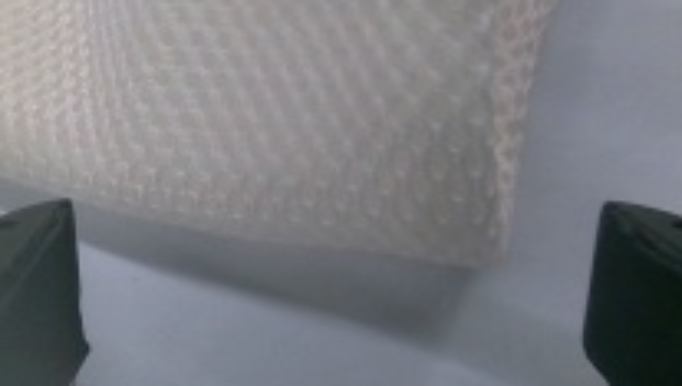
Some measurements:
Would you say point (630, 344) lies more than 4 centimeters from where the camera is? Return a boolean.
True

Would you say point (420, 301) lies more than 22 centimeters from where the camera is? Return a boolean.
False

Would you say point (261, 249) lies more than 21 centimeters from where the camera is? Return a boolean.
False

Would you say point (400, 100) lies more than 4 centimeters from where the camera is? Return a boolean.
True

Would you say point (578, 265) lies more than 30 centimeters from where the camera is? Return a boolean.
False

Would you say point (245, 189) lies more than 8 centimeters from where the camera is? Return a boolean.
True

